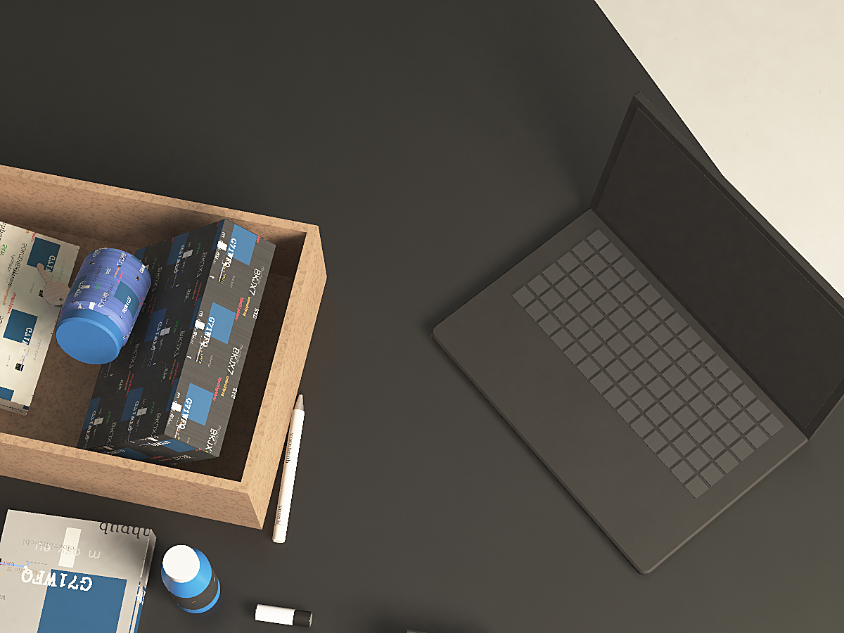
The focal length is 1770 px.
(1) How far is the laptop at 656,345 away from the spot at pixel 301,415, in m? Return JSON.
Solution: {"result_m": 0.34}
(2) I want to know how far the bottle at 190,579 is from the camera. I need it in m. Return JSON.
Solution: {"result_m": 1.53}
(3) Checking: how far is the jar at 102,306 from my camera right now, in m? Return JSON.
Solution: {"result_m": 1.57}
